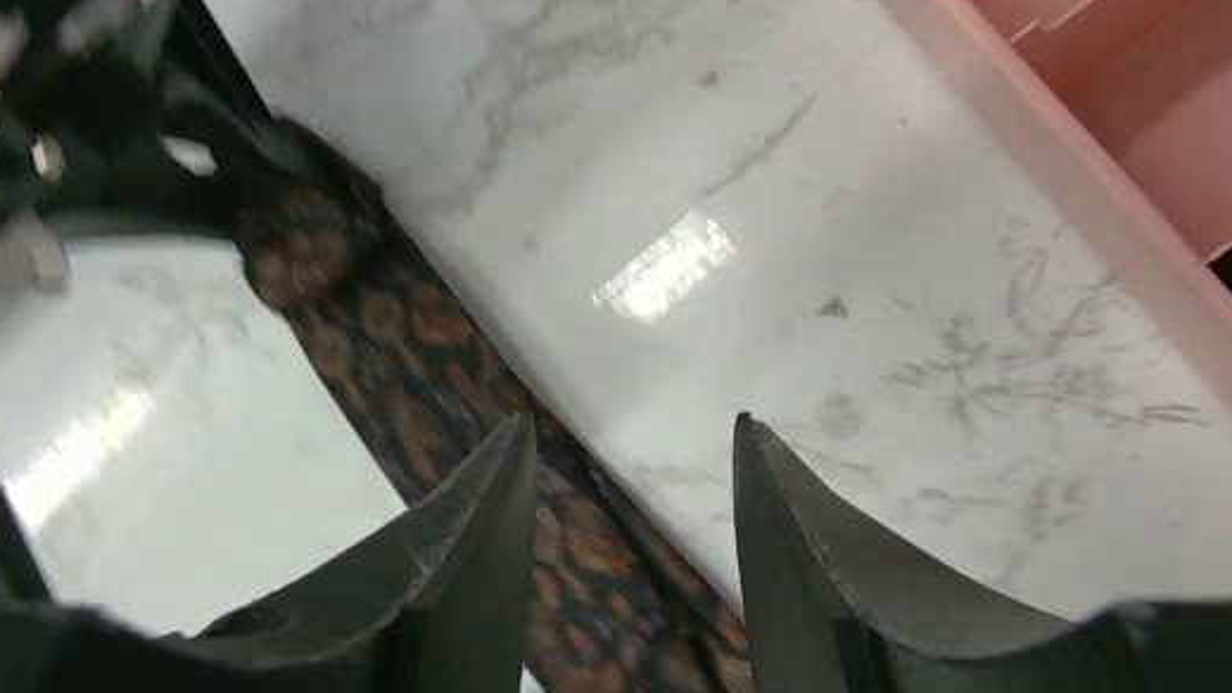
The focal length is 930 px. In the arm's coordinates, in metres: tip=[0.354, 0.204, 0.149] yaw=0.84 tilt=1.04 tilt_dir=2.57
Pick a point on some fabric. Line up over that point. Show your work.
Fabric: pixel (637, 644)
Where the gripper would land: (756, 457)
Error right in the image ~ -0.036 m
Error up in the image ~ -0.055 m
Image right, in the arm's axes = (cos(yaw), sin(yaw)) = (cos(0.84), sin(0.84)) = (0.667, 0.745)
Image up, in the arm's axes = (-sin(yaw), cos(yaw)) = (-0.745, 0.667)
Move = error right * image right + error up * image up = -0.036 * (0.667, 0.745) + (-0.055) * (-0.745, 0.667) = (0.017, -0.064) m
New position = tip + move = (0.354, 0.204) + (0.017, -0.064) = (0.371, 0.140) m
Length of the move = sqrt(0.017**2 + (-0.064)**2) = 0.066 m
Lined up before moving (within 0.02 m)? 0.066 >= 0.02, so no
